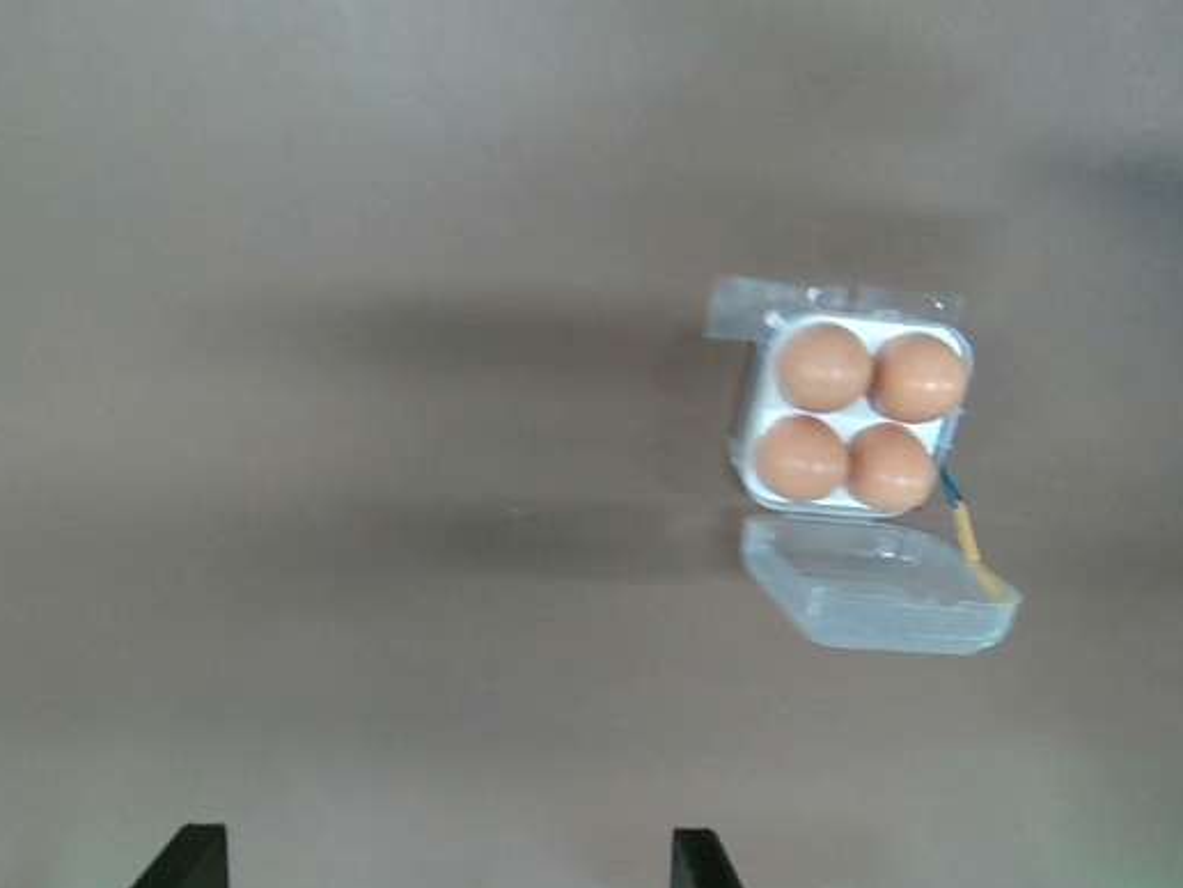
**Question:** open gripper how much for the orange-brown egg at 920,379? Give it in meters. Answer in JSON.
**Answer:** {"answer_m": 0.040}

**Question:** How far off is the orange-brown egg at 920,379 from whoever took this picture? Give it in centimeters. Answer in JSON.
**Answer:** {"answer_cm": 40.7}

